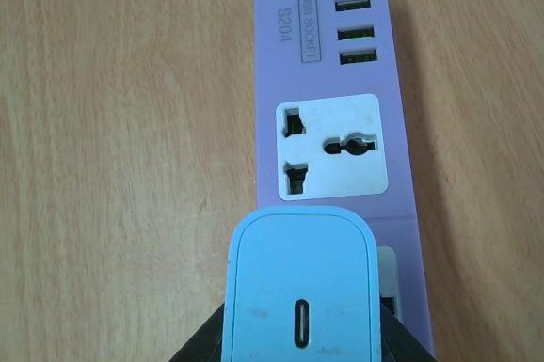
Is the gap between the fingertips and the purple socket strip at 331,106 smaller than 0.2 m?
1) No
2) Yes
2
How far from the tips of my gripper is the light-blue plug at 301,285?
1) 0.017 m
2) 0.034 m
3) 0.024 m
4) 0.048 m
2
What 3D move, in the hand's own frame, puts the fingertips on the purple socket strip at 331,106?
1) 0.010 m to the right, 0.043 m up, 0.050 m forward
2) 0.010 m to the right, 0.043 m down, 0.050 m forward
1
